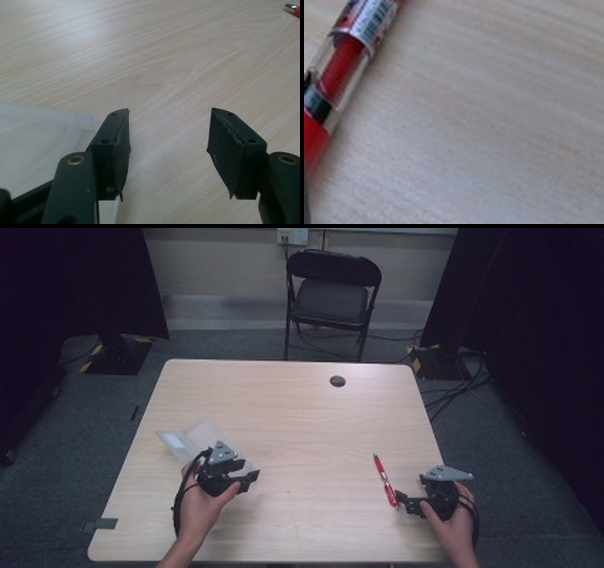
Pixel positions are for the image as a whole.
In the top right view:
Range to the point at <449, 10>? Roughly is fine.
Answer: 0.14 m, roughly.
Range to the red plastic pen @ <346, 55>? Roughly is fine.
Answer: 0.12 m, roughly.
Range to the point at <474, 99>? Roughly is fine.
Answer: 0.12 m, roughly.
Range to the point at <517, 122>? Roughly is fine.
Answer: 0.12 m, roughly.
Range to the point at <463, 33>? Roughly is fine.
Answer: 0.14 m, roughly.
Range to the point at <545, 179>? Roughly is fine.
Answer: 0.11 m, roughly.
